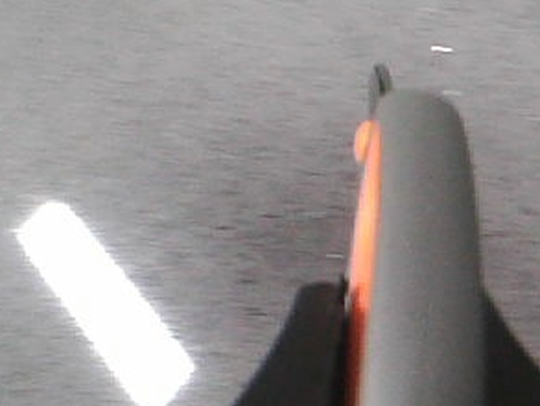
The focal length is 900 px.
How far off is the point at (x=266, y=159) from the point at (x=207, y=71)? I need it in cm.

9.7 cm

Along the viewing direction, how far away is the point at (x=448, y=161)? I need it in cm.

8.9 cm

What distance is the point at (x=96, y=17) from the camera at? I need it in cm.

66.3 cm

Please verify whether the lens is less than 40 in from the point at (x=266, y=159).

yes

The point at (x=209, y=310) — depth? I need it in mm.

458 mm

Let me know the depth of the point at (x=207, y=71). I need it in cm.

56.3 cm

